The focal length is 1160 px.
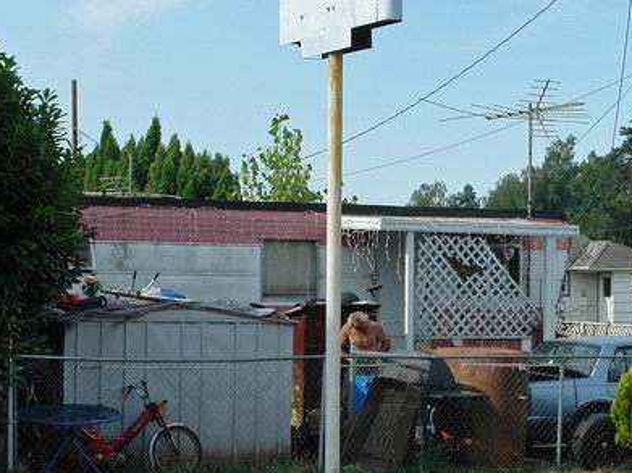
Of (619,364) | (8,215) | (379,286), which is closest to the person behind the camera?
(8,215)

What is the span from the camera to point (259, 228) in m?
19.9

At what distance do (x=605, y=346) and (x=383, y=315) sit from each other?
7.63 meters

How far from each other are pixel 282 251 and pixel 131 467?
27.8 ft

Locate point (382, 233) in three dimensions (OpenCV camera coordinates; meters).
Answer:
(1.21, -0.06, 21.09)

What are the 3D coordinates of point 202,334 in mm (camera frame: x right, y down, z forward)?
(-1236, 1082, 12744)

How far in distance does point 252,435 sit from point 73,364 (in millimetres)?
2071

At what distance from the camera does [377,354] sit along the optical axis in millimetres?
12350

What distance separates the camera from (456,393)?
12334 millimetres

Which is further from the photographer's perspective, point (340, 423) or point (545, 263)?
point (545, 263)

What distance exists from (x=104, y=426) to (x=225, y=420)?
128cm

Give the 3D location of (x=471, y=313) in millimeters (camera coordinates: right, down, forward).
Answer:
(2864, 1432, 21212)

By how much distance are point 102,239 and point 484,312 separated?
23.4ft

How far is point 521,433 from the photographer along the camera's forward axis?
494 inches

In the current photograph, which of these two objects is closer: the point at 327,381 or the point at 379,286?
the point at 327,381

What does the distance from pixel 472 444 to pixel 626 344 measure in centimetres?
273

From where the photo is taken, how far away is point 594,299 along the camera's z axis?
52.4 meters

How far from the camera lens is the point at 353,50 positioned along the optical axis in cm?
1144

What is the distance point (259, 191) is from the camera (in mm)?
39791

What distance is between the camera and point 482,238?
2150 centimetres

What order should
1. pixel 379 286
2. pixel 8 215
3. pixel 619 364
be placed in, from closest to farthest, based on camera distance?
pixel 8 215, pixel 619 364, pixel 379 286

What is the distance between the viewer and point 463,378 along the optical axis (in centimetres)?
1268

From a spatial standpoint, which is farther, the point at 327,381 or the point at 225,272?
the point at 225,272
